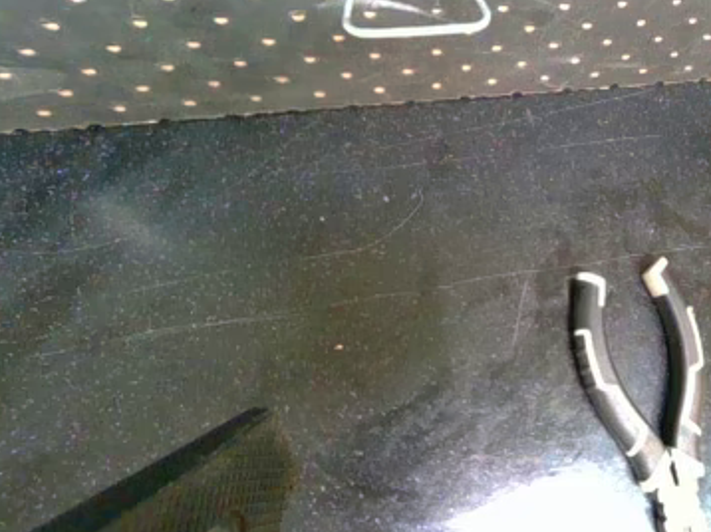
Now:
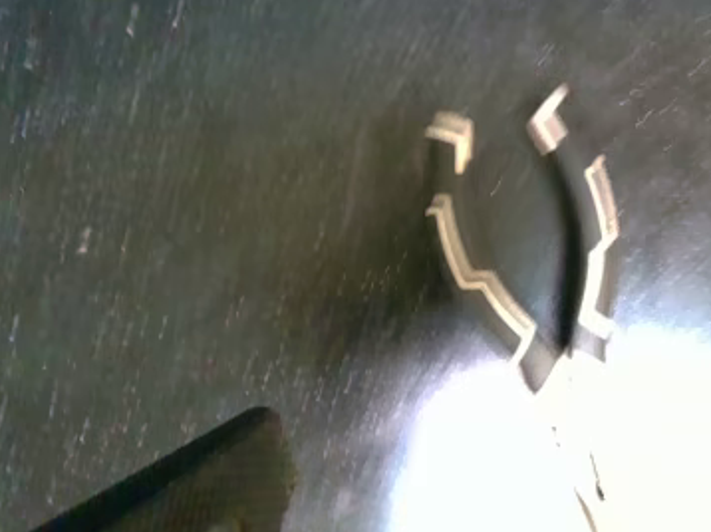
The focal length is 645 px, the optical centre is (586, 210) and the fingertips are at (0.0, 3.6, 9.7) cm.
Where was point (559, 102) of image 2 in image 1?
[666, 259]
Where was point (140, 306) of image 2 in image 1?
[372, 390]
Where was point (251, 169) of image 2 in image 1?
[454, 296]
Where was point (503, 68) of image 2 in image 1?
[626, 234]
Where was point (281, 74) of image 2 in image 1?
[477, 233]
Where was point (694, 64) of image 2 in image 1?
out of view
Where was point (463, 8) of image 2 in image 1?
[600, 193]
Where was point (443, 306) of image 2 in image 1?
[579, 409]
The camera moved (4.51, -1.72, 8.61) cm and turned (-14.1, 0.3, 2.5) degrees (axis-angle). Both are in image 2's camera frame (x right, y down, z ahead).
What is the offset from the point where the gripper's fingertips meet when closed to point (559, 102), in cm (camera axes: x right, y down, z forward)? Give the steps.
Same point in image 1: (666, 259)
Lens distortion: small
Without the rotation = (666, 259) rotated by (14.1, -0.3, -2.5) degrees = (662, 96)
Shift in x = 662 − 559 = 103 px
Pixels from centre = 662 − 586 = 76 px
Depth = (focal length × move right − pixels from centre × move ahead) / shift = (645 × 4.51 − 76 × 8.61) / 103 = (2908.95 − 654.36) / 103 = 2254.59 / 103 = 21.9 cm
Right of the camera = (x − centre x) × depth / focal length = (559 − 586) × 21.9 / 645 = -0.9 cm
Down from the camera = (y − centre y) × depth / focal length = (102 − 210) × 21.9 / 645 = -3.7 cm
Offset = (right, down, depth) − fingertips = (-0.9, -3.7, 21.9) − (0.0, 3.6, 9.7) = (-0.9, -7.3, 12.2) cm
Would the fingertips close on that exact spot? no
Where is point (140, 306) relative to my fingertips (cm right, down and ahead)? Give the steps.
Same point in image 1: (372, 390)
Lens distortion: small
Without the rotation = (372, 390) rotated by (14.1, -0.3, -2.5) degrees = (381, 236)
Shift in x = 381 − 140 = 241 px
Pixels from centre = 381 − 586 = -205 px
Depth = (focal length × move right − pixels from centre × move ahead) / shift = (645 × 4.51 − (-205) × 8.61) / 241 = (2908.95 − (-1765.05)) / 241 = 4674 / 241 = 19.4 cm
Right of the camera ≈ -13.6 cm
Down from the camera ≈ 2.9 cm
Offset = (right, down, depth) − fingertips = (-13.6, 2.9, 19.4) − (0.0, 3.6, 9.7) = (-13.6, -0.7, 9.7) cm
Would the fingertips close on that exact spot? no
